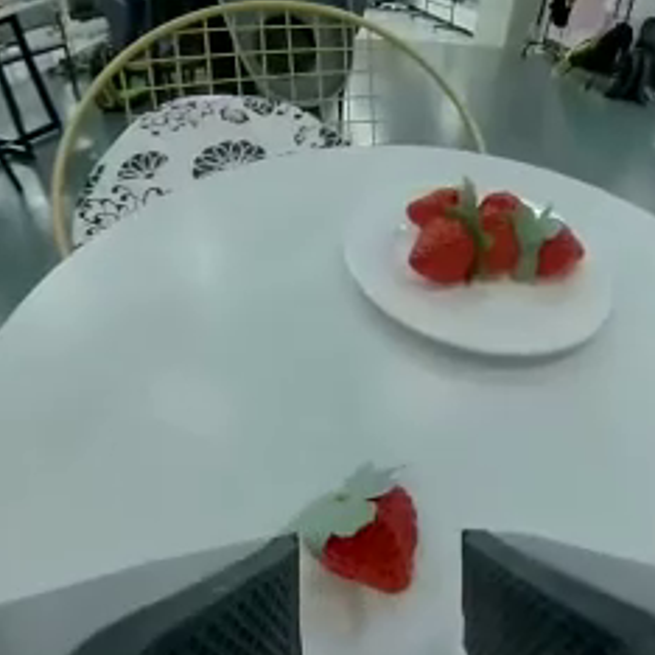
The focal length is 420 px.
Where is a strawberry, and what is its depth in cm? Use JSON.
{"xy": [362, 527], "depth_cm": 12.0}
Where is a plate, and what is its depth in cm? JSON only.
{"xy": [494, 317], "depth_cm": 20.1}
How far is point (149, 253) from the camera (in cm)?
22.6
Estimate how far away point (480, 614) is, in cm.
8.6
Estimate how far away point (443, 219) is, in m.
0.210
